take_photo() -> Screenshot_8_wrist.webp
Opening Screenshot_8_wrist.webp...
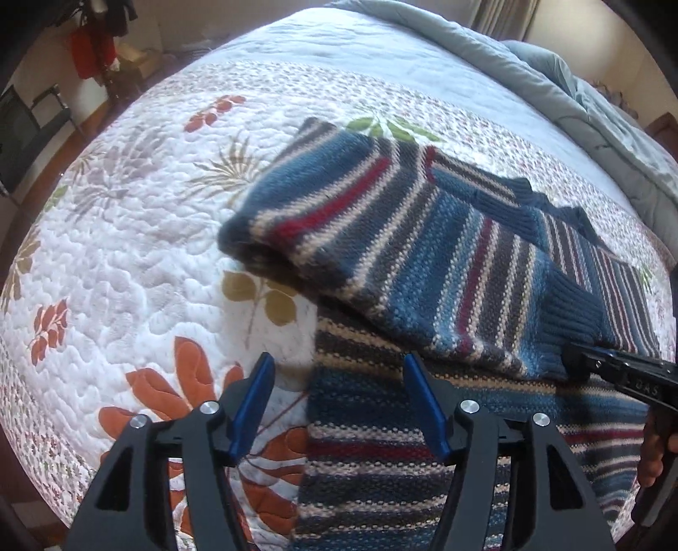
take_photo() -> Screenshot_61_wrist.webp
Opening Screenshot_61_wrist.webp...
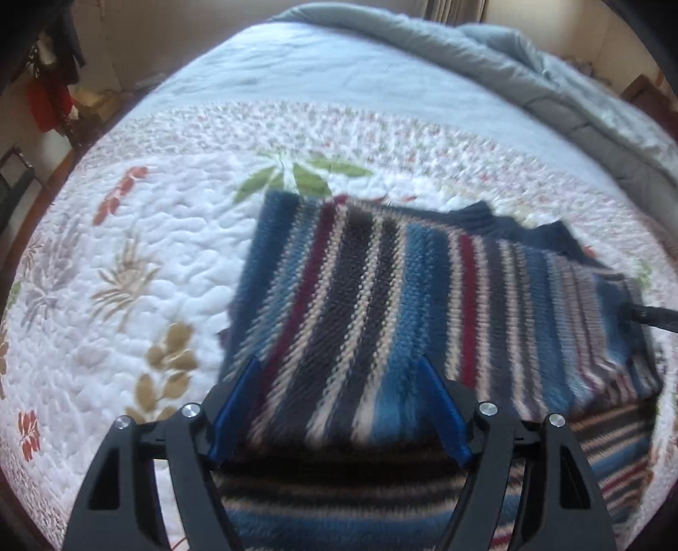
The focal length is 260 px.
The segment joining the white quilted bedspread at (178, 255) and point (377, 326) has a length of 166 mm.
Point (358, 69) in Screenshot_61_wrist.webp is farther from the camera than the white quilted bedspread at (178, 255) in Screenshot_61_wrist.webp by 237 mm.
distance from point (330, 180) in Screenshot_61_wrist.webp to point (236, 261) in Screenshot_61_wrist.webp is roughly 120 mm
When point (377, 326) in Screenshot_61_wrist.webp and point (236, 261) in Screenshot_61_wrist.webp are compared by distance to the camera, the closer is point (377, 326) in Screenshot_61_wrist.webp.
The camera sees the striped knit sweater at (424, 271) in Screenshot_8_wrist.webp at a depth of 161 mm.
